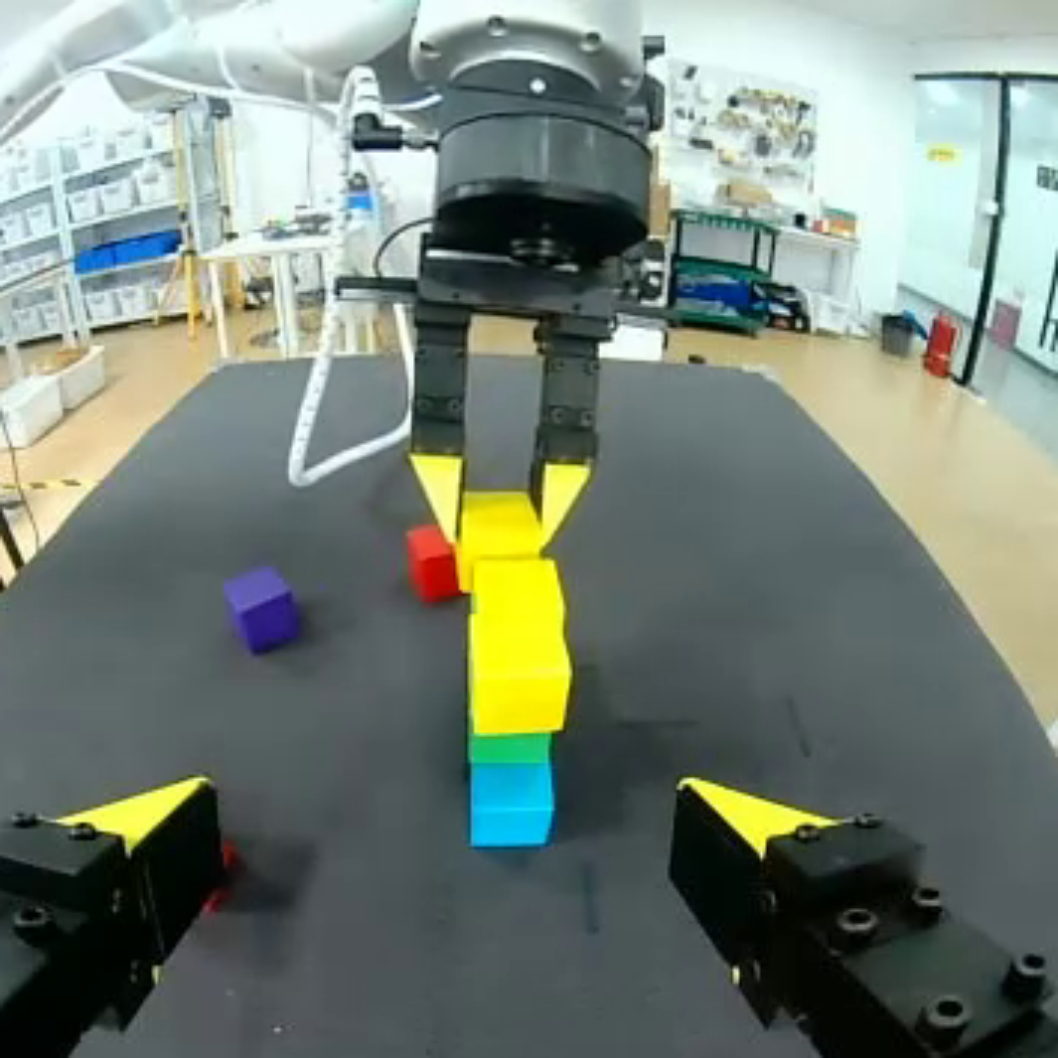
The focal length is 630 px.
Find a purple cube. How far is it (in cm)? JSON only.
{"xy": [260, 603], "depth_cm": 31.0}
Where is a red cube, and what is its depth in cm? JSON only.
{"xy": [433, 558], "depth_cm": 34.4}
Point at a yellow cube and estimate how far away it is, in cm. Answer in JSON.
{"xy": [520, 657], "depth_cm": 19.6}
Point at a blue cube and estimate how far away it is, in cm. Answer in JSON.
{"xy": [514, 797], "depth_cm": 22.2}
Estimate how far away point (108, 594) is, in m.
0.361
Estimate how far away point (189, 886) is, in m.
0.086
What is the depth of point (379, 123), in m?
0.206
